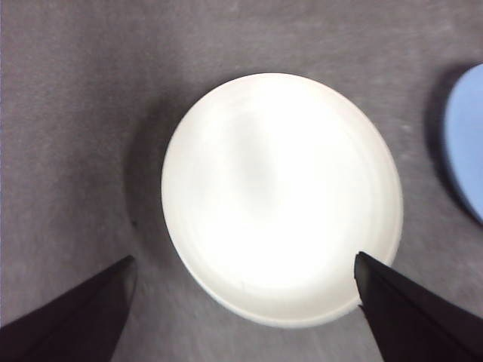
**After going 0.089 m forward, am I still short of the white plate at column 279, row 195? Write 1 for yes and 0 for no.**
1

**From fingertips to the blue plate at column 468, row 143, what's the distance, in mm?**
331 mm.

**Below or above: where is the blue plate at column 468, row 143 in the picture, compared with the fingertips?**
Above.

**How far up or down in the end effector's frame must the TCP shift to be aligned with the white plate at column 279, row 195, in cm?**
5 cm down.

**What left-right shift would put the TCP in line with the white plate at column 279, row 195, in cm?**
3 cm to the right.

